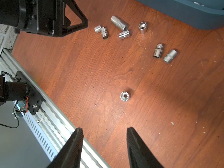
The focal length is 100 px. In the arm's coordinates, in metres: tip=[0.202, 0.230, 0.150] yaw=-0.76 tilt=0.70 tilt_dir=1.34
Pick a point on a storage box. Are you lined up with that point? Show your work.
Storage box: pixel (184, 9)
Spot straight below the gripper: (132, 110)
Error right in the image ≈ 0.095 m
Error up in the image ≈ 0.159 m
Image right, in the arm's axes = (cos(yaw), sin(yaw)) = (cos(-0.76), sin(-0.76)) = (0.725, -0.689)
Image up, in the arm's axes = (-sin(yaw), cos(yaw)) = (0.689, 0.725)
Move = error right × image right + error up × image up = 0.095 × (0.725, -0.689) + 0.159 × (0.689, 0.725) = (0.178, 0.050) m
Target = tip + move = (0.202, 0.230) + (0.178, 0.050) = (0.380, 0.280) m
Distance to move = √(0.178² + 0.050²) = 0.185 m
Lined up (within 0.02 m)? 0.185 ≥ 0.02, so no
